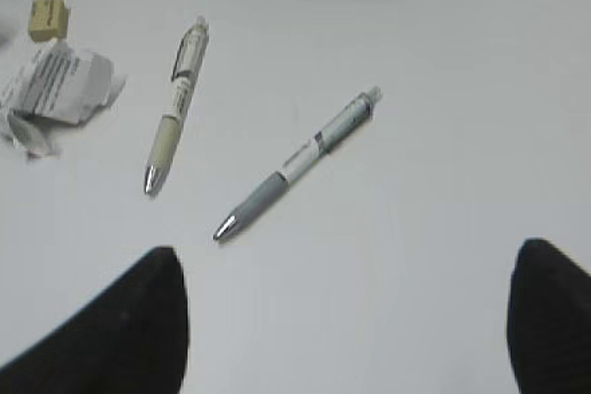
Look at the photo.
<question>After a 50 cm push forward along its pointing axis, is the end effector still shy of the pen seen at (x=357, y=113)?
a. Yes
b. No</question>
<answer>b.</answer>
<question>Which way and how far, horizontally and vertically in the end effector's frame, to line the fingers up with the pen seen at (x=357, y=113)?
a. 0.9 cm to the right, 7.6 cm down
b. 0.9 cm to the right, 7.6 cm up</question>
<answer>a.</answer>
